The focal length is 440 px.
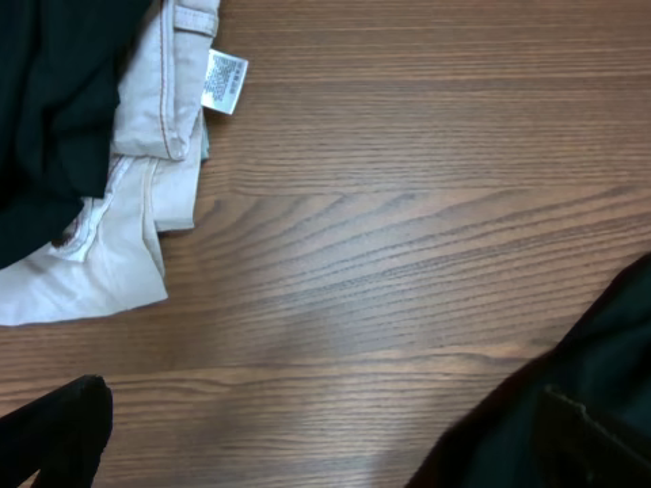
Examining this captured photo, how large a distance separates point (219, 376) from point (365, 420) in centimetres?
11.1

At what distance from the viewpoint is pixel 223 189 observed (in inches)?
12.90

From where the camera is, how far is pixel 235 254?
324 mm

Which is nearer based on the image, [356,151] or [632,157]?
[356,151]

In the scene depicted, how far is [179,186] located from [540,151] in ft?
0.92

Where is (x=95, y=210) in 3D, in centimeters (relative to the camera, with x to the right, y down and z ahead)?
(-13.5, -1.9, 25.7)

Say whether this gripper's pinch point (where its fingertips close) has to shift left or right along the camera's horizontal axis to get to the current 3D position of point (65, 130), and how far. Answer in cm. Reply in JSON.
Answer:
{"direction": "left", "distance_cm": 12.3}

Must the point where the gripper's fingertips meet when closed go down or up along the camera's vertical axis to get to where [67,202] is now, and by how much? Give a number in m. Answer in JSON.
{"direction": "up", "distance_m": 0.056}

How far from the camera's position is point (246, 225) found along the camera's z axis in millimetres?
327

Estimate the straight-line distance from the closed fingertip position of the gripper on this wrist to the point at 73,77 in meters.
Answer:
0.18

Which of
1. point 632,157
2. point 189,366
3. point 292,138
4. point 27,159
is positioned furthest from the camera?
point 632,157

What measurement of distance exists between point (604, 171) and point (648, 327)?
12.8 centimetres

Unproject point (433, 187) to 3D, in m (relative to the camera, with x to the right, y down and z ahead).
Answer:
(0.084, -0.044, 0.345)

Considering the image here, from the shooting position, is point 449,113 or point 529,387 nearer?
point 529,387

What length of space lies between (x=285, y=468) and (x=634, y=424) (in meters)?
0.25

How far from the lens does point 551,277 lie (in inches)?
13.69

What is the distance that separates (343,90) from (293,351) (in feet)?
0.67

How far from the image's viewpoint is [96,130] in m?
0.22

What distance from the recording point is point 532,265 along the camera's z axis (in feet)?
1.14

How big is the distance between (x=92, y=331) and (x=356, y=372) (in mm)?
190

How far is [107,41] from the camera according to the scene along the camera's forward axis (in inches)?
7.94

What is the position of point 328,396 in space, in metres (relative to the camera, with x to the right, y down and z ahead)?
(0.002, 0.111, 0.321)

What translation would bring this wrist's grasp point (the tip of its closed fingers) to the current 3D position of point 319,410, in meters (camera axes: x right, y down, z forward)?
(-0.003, 0.087, 0.224)

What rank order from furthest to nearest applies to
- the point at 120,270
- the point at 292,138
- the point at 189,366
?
the point at 292,138 → the point at 189,366 → the point at 120,270

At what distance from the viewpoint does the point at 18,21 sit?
0.20 meters

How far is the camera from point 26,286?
0.27 meters

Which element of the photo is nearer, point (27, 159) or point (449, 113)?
point (27, 159)
